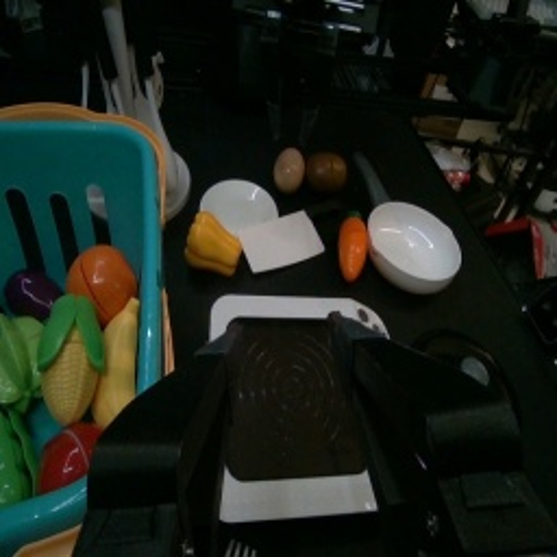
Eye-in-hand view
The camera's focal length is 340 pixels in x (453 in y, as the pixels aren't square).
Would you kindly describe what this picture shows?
A black gripper reaches over a dark table with toy food, white dishes and a small pan, beside a teal basket filled with toy fruits and vegetables.

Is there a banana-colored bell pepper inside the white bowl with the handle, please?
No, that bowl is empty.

Tell me the distance from the viewpoint to the blue-green basket @ [44, 240]. Measure in millimeters.
309 mm.

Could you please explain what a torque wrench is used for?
It tightens bolts or nuts to a specific, controlled amount of torque.

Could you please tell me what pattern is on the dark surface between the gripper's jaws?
Concentric rings

